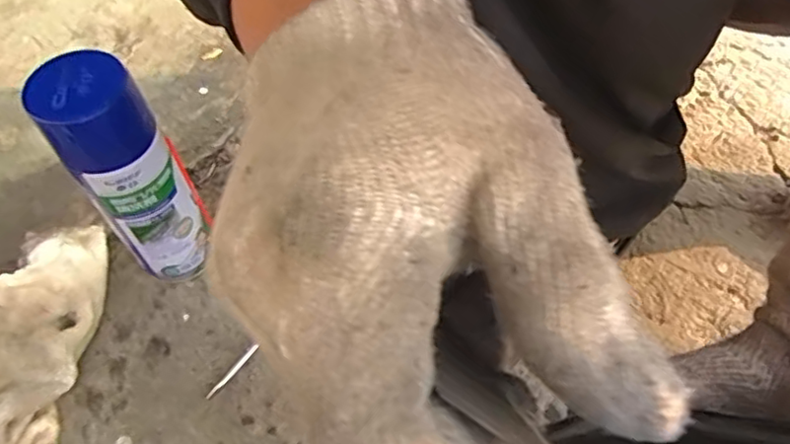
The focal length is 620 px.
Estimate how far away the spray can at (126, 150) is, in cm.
46.0
